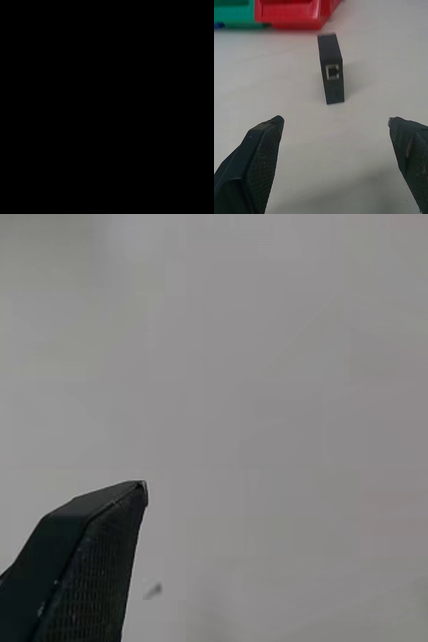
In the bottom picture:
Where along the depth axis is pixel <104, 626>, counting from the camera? Approximately 3.1 in.
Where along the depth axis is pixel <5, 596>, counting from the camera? Approximately 2.6 in.
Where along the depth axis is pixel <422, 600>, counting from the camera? Approximately 6.6 in.
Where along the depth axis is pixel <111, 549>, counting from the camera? Approximately 3.3 in.
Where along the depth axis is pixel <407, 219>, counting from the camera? Approximately 13.9 in.
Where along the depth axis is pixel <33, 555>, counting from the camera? Approximately 2.8 in.
